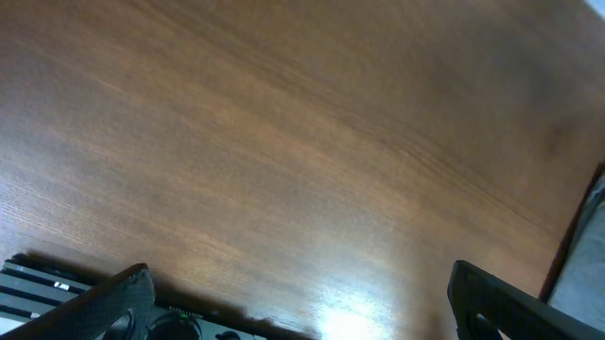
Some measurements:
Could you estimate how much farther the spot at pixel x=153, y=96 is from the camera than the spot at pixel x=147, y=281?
~27.9 centimetres
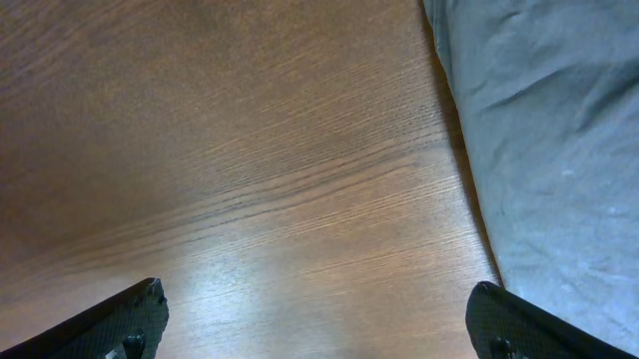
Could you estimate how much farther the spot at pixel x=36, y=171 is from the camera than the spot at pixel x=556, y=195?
~8.4 centimetres
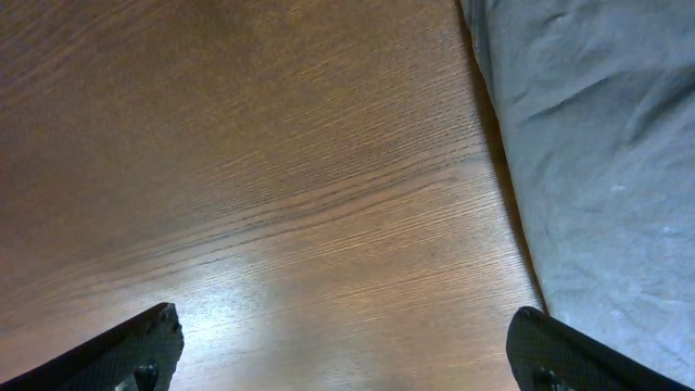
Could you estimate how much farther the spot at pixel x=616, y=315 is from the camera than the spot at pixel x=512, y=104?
~6.1 centimetres
